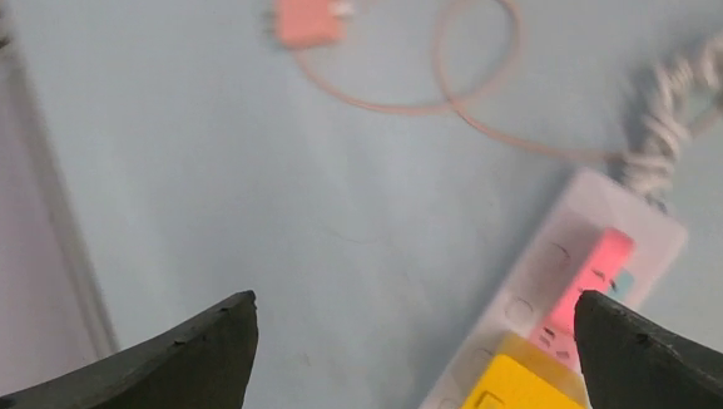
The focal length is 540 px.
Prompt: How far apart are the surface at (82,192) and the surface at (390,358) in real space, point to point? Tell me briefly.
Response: About 32.4 centimeters, straight-line.

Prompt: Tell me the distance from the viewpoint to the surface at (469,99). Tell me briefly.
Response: It's 39.0 centimeters away.

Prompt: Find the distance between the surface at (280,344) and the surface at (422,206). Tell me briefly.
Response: Straight line: 16.1 centimeters.

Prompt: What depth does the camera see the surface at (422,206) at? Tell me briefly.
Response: Around 39.9 centimeters.

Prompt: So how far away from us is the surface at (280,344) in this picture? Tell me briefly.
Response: 43.6 centimeters from the camera.

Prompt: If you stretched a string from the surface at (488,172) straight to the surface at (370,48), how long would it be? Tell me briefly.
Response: I get 13.3 centimeters.

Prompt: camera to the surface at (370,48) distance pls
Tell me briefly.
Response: Around 42.2 centimeters.

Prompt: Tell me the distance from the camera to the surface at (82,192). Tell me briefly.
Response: The camera is 52.0 centimeters from the surface at (82,192).

